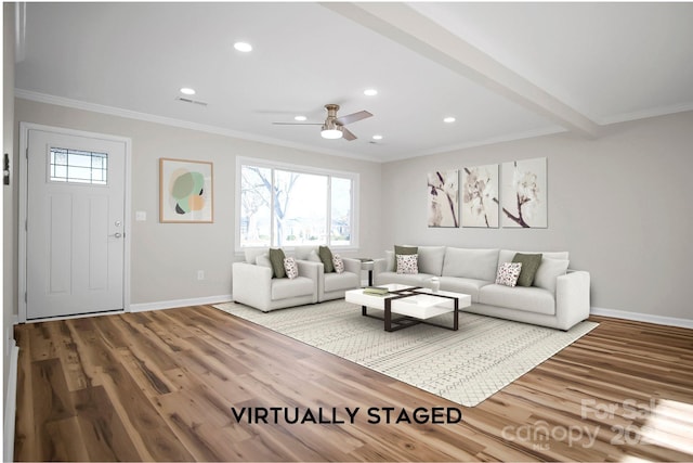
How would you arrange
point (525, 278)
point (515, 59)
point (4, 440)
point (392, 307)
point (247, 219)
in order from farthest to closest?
point (247, 219) > point (525, 278) > point (392, 307) > point (515, 59) > point (4, 440)

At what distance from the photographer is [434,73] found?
359cm

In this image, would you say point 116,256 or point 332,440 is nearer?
point 332,440

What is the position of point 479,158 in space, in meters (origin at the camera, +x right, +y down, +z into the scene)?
(2.16, -1.18, 6.28)

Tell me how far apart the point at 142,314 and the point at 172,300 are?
50 cm

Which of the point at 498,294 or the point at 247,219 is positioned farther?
the point at 247,219

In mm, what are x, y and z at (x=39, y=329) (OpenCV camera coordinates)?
(-3222, 1023, 4043)

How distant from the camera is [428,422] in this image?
7.37 feet

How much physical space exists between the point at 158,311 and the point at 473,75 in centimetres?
454

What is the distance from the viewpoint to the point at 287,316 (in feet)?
15.8

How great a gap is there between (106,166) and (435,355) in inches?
174

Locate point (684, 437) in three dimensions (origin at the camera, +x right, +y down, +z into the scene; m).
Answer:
(1.86, 1.13, 2.12)

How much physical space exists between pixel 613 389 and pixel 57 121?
5.95 meters

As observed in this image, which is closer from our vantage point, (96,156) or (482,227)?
(96,156)

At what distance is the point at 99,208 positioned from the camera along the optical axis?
15.4 ft

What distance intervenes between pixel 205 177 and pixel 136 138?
3.21 feet

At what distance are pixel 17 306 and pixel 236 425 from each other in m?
3.57

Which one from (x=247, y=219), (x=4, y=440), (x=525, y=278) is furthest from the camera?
(x=247, y=219)

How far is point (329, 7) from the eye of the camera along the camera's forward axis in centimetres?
212

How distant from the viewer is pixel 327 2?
2074mm

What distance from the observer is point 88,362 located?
3.12 meters

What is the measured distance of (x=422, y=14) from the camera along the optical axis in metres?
2.53

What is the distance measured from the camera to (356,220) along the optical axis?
25.1 feet
